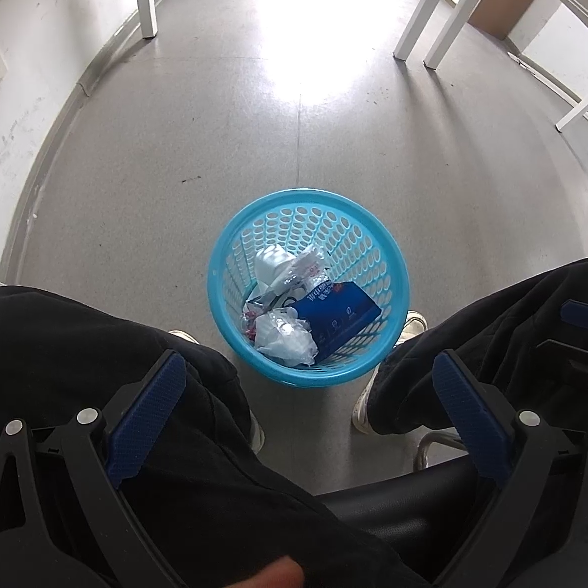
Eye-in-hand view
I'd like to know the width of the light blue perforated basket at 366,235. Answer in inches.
10.4 in

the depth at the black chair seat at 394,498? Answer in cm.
18.6 cm

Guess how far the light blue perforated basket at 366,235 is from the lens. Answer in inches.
17.4 in

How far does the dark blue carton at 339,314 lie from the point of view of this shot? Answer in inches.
17.4 in

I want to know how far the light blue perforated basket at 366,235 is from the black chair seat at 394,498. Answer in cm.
34.6 cm

